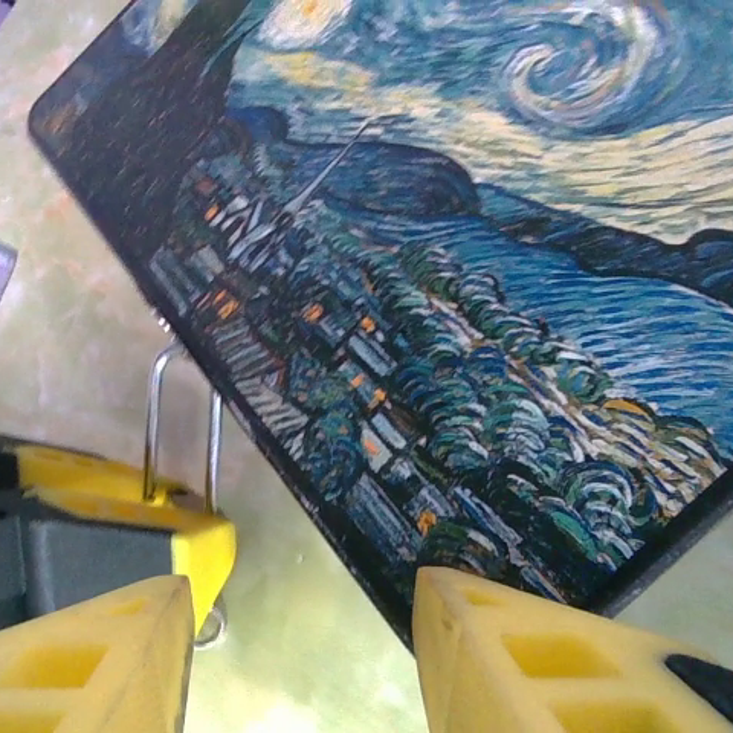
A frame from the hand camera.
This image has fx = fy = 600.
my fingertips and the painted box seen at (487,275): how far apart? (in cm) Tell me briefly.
roughly 6.9 centimetres
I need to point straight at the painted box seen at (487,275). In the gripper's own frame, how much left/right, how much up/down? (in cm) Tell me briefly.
Move 3.6 centimetres to the right and 4.0 centimetres up.
